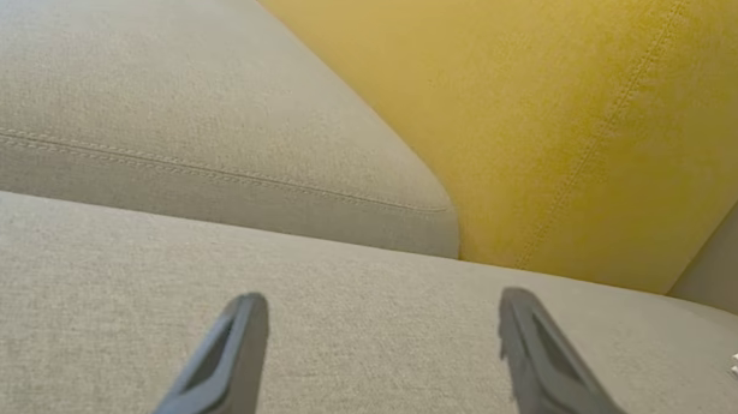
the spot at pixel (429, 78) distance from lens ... 31.4 inches
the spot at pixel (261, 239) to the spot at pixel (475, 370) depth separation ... 2.2 inches
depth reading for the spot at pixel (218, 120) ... 20.2 inches
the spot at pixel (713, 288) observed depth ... 29.3 inches
